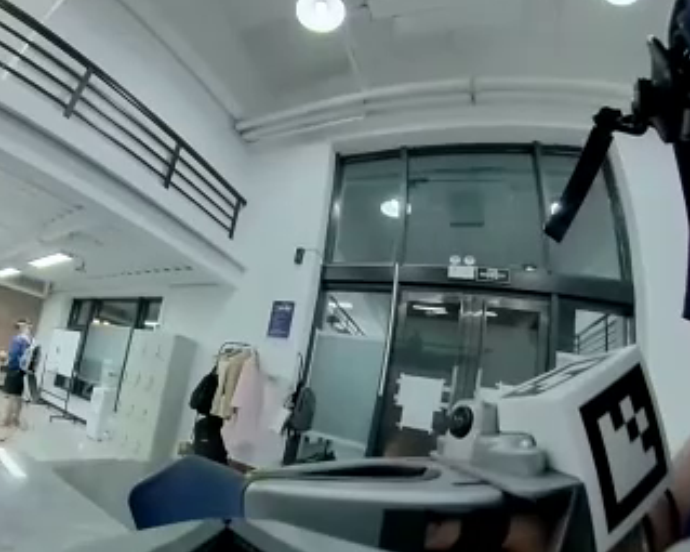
camera-to-point [187, 416] distance: 350 centimetres.
point [474, 128] → point [487, 208] length: 95 centimetres.
nearer to lens (point [500, 317] / point [487, 208]): Point [500, 317].
point-to-point distance point [187, 416]–point [336, 70]: 503 centimetres.
camera depth of point [368, 284]: 404 centimetres.
point [474, 128] depth value: 408 centimetres.
Distance (point [500, 317], point [368, 284]): 147 centimetres.
